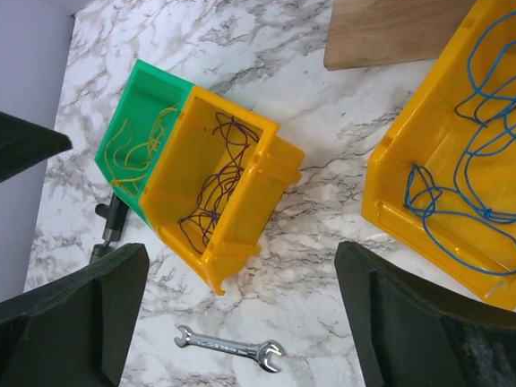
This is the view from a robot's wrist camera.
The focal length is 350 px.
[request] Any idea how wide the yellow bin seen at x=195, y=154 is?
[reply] Approx. 12.9 centimeters
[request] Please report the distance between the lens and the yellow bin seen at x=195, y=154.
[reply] Approx. 39.6 centimeters
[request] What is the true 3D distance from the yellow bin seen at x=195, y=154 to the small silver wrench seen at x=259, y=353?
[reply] Approx. 22.3 centimeters
